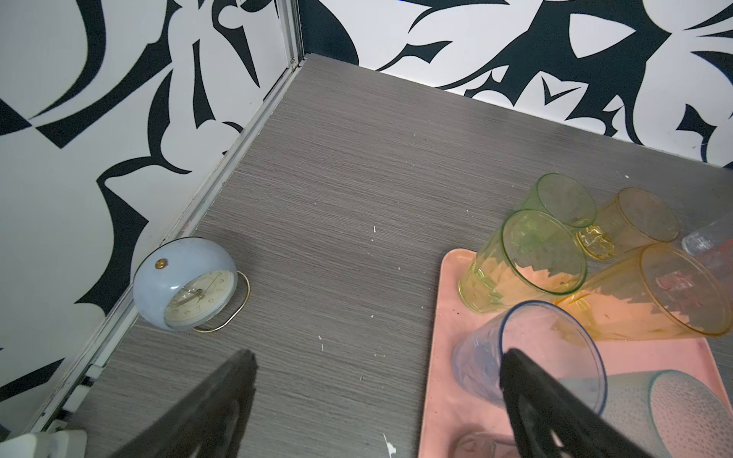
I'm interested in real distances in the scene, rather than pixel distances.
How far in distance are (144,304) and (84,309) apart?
0.168 metres

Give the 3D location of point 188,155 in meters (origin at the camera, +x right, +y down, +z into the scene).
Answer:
(-0.301, -0.097, 0.411)

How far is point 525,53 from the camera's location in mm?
531

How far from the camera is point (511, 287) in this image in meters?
0.252

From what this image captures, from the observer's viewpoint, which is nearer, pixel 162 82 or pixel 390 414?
pixel 390 414

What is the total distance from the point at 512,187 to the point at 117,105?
0.586 m

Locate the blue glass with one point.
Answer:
[534, 353]

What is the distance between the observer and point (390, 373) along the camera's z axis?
12.12 inches

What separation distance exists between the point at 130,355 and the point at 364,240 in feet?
0.990

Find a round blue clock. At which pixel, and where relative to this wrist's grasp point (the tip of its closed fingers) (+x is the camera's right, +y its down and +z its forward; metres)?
[186,283], offset (-0.180, 0.006, 0.151)

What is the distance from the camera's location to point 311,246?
0.374 m

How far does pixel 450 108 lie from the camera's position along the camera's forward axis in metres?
0.571

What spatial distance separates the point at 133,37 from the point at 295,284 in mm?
328

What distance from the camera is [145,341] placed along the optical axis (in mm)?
296

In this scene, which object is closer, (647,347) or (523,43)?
(647,347)

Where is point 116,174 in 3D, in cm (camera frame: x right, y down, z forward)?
(-31.8, -5.2, 31.4)

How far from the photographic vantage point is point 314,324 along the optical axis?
12.77 inches

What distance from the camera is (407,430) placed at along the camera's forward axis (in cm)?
28.4

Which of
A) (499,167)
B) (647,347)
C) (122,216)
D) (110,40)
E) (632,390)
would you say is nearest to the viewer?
(632,390)
